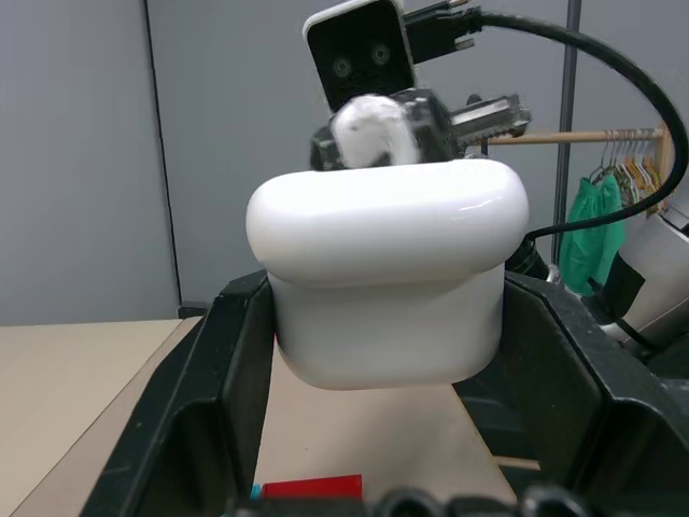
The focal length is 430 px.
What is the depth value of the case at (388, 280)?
about 79mm
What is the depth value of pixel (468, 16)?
about 186mm
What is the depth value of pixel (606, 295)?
about 316mm
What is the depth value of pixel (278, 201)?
about 76mm
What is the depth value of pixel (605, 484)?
about 63mm
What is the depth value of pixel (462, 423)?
about 380mm
